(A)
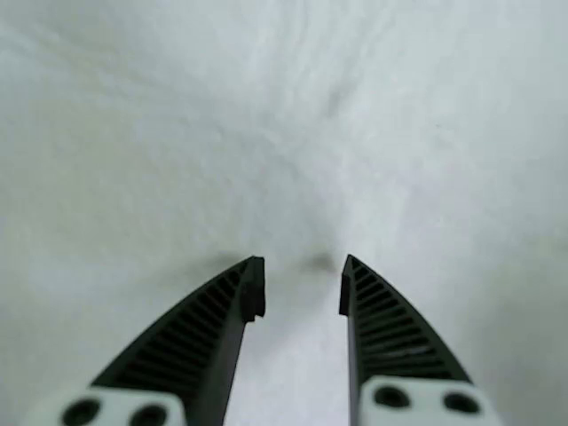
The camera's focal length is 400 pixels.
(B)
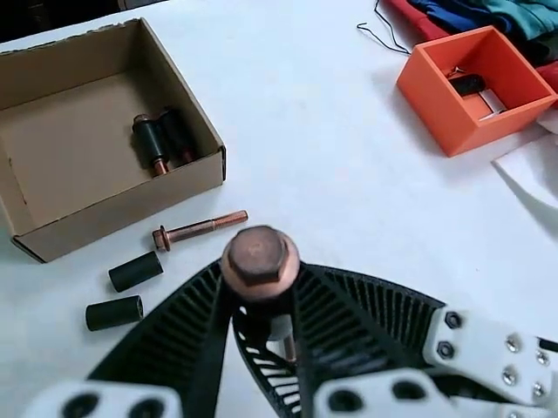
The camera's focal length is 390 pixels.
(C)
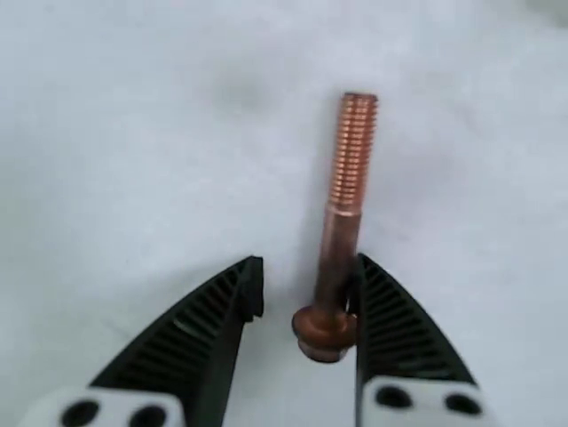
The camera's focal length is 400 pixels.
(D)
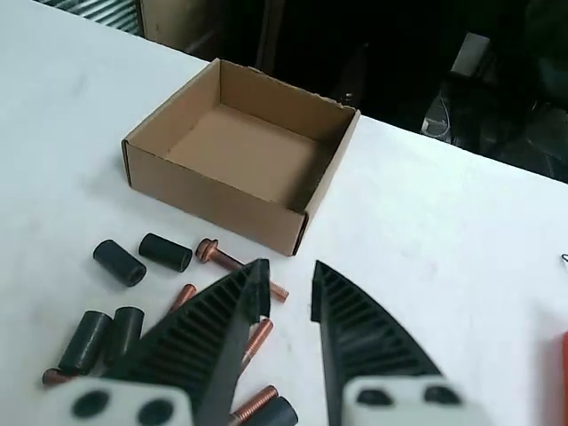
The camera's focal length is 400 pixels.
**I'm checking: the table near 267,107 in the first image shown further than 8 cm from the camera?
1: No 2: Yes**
2

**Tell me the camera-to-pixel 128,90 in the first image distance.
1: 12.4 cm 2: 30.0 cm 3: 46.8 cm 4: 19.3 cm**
1

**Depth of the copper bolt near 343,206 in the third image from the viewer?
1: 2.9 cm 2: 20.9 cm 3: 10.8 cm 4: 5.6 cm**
3

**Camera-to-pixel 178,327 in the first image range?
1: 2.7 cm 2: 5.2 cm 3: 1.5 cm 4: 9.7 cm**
4

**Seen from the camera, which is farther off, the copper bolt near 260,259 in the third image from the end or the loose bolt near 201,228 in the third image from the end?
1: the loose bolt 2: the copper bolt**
1

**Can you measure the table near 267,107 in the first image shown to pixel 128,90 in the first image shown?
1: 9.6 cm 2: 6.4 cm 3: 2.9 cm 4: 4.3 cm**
4

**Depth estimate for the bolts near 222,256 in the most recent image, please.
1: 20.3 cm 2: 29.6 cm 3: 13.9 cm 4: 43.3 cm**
2

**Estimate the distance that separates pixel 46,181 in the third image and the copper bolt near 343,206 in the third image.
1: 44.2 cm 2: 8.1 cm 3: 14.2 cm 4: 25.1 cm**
2

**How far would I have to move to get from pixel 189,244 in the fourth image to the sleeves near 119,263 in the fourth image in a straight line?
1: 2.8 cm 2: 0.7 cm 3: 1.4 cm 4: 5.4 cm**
4

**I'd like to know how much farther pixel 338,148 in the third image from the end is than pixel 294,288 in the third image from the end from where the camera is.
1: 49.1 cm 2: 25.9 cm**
2

